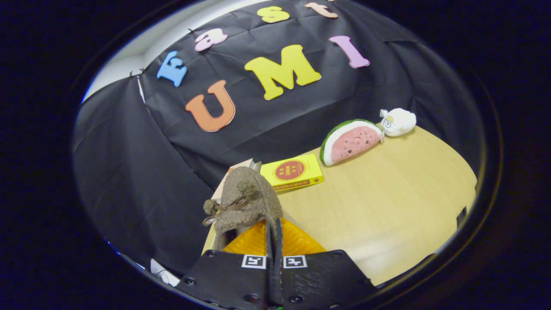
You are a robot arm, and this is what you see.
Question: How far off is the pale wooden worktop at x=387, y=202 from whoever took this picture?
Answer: 0.296 metres

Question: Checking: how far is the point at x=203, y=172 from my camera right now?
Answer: 0.981 metres

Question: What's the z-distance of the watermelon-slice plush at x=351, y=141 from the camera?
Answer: 0.510 metres

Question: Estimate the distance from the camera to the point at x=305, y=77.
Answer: 0.651 metres

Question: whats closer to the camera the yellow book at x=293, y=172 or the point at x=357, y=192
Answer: the point at x=357, y=192

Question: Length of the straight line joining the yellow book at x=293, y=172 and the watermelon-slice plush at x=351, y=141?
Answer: 0.283 metres

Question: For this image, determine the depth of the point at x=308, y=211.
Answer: 0.436 metres

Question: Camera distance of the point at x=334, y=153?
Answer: 0.543 metres

